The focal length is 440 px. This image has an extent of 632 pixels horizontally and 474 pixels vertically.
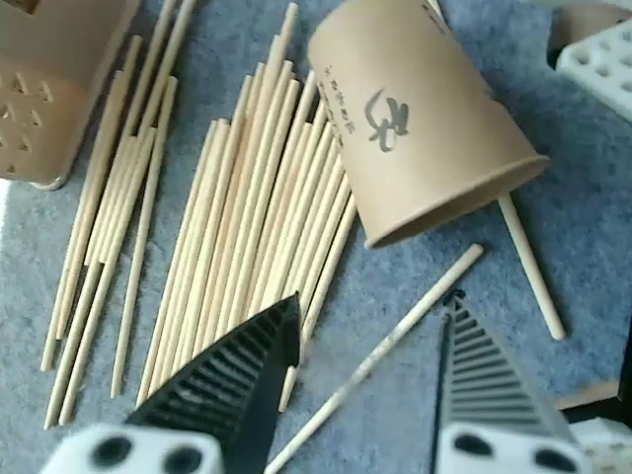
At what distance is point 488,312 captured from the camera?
0.657ft

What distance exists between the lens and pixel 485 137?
0.14 meters

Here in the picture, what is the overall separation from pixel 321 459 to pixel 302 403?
29mm

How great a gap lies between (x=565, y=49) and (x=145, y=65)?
0.22m

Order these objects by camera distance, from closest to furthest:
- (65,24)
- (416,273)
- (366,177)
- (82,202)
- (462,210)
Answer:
(366,177) < (462,210) < (416,273) < (65,24) < (82,202)

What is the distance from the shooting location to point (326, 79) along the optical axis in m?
0.17

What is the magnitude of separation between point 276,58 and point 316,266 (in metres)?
0.11

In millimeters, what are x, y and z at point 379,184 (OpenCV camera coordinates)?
(23, -18, 156)

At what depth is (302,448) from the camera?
230 millimetres

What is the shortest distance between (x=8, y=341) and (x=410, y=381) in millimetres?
269

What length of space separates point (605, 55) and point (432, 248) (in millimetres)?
101

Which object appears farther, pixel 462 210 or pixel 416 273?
pixel 416 273

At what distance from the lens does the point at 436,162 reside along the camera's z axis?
14.3cm

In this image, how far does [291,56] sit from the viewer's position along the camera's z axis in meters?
0.23

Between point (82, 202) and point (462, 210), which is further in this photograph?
point (82, 202)

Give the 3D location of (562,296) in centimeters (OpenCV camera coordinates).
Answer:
(10.5, 2.6, 19.0)

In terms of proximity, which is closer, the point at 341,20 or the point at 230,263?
the point at 341,20

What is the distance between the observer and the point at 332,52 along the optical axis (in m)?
0.17

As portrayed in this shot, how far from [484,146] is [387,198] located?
1.36 inches

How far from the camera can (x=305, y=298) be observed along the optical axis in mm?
226

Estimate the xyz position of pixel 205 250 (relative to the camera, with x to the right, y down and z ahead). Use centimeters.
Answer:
(-6.0, 0.8, 24.4)

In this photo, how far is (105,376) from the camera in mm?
274

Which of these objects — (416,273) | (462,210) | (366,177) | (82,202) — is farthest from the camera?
(82,202)
